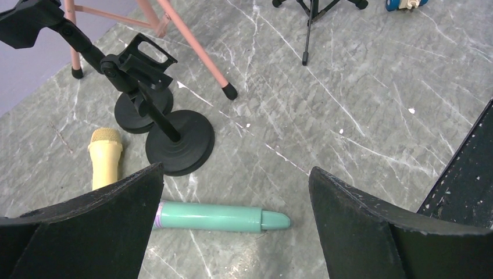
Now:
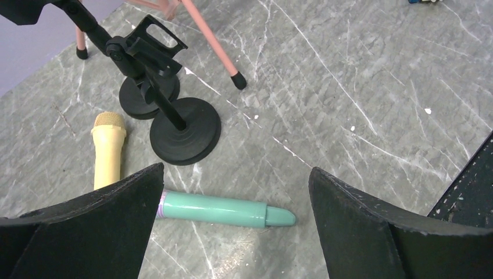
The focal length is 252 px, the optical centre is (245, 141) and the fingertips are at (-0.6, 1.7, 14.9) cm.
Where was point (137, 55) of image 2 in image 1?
[130, 71]
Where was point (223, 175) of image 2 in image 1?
[218, 183]
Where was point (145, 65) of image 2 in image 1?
[138, 80]
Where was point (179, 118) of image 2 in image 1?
[174, 130]
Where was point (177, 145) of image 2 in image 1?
[172, 156]
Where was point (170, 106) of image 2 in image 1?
[164, 118]
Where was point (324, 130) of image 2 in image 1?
[314, 134]
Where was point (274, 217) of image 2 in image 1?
[269, 221]
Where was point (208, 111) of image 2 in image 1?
[201, 122]
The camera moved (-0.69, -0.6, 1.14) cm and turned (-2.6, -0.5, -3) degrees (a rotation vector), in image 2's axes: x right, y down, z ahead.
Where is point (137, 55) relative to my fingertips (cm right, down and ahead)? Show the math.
In image 1: (130, 71)
Lens distortion: small
Without the rotation = (130, 71) rotated by (2.6, 0.5, 3) degrees = (135, 53)
Disparity in x = 135 - 137 = -2 px, too small to triangulate
Depth ≈ 22.3 cm
Right of the camera ≈ -9.7 cm
Down from the camera ≈ -7.7 cm
From the fingertips = (right, down, depth) - fingertips = (-9.7, -7.7, 22.3) - (-0.6, 1.7, 14.9) = (-9.1, -9.4, 7.4) cm
Would the fingertips close on that exact spot? no
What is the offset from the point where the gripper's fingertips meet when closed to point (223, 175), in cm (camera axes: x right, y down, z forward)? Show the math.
In image 1: (218, 183)
Lens distortion: small
Without the rotation = (218, 183) rotated by (2.6, 0.5, 3) degrees = (219, 170)
Disparity in y = 170 - 175 = -5 px, too small to triangulate
Depth ≈ 36.4 cm
Right of the camera = (x - centre x) * depth / focal length = (223 - 245) * 36.4 / 252 = -3.2 cm
Down from the camera = (y - centre y) * depth / focal length = (175 - 141) * 36.4 / 252 = 4.9 cm
From the fingertips = (right, down, depth) - fingertips = (-3.2, 4.9, 36.4) - (-0.6, 1.7, 14.9) = (-2.6, 3.2, 21.5) cm
Would the fingertips close on that exact spot? no
